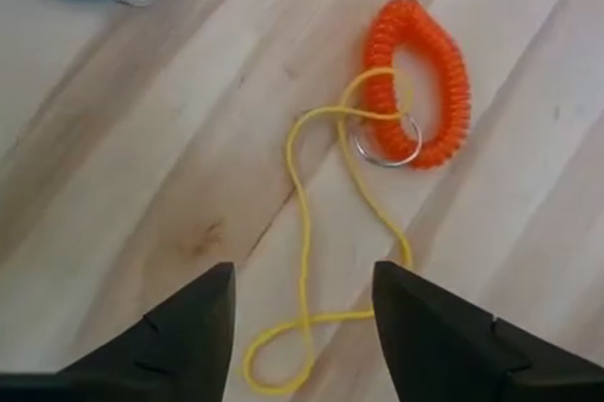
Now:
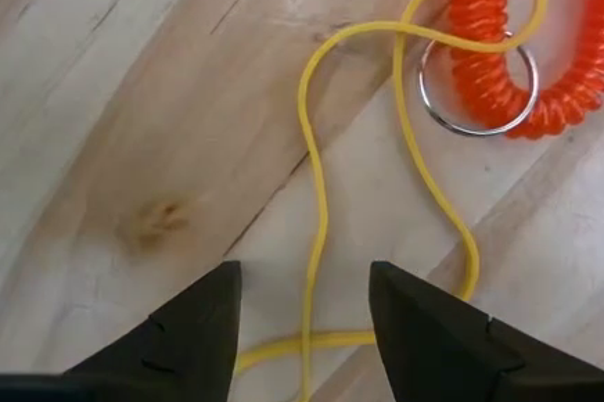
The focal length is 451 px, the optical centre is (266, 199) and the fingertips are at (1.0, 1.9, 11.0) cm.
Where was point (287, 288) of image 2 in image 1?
[286, 280]
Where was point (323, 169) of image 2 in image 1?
[305, 196]
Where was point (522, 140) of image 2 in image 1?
[421, 170]
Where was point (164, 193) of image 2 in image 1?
[207, 218]
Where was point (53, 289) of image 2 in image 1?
[133, 289]
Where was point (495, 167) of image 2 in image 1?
[410, 190]
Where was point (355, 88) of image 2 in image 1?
[319, 147]
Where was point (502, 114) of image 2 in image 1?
[405, 153]
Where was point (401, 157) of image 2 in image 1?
[351, 187]
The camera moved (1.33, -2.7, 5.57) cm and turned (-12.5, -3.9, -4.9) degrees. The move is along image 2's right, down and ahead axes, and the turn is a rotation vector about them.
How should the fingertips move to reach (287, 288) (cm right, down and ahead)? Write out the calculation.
In image 1: (286, 280)
Lens distortion: small
With the camera's turn undone = (286, 280) rotated by (12.5, 3.9, 4.9) degrees = (314, 184)
Shift in y = 184 − 288 = -104 px
Pixels from centre = 184 − 199 = -15 px
Depth = (focal length × move down − pixels from centre × move ahead) / shift = (451 × (-2.7) − (-15) × 5.57) / (-104) = (-1217.7 − (-83.55)) / (-104) = -1134.15 / (-104) = 10.9 cm
Right of the camera = (x − centre x) × depth / focal length = (287 − 266) × 10.9 / 451 = 0.5 cm
Down from the camera = (y − centre y) × depth / focal length = (288 − 199) × 10.9 / 451 = 2.2 cm
From the fingertips = (right, down, depth) − fingertips = (0.5, 2.2, 10.9) − (1.0, 1.9, 11.0) = (-0.5, 0.3, -0.1) cm
Between the fingers? yes
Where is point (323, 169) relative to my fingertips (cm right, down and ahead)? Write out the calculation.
In image 1: (305, 196)
Lens distortion: small
With the camera's turn undone = (305, 196) rotated by (12.5, 3.9, 4.9) degrees = (342, 100)
Shift in y = 100 − 169 = -69 px
Pixels from centre = 100 − 199 = -99 px
Depth = (focal length × move down − pixels from centre × move ahead) / shift = (451 × (-2.7) − (-99) × 5.57) / (-69) = (-1217.7 − (-551.43)) / (-69) = -666.27 / (-69) = 9.7 cm
Right of the camera = (x − centre x) × depth / focal length = (323 − 266) × 9.7 / 451 = 1.2 cm
Down from the camera = (y − centre y) × depth / focal length = (169 − 199) × 9.7 / 451 = -0.6 cm
From the fingertips = (right, down, depth) − fingertips = (1.2, -0.6, 9.7) − (1.0, 1.9, 11.0) = (0.2, -2.5, -1.3) cm
Between the fingers? no
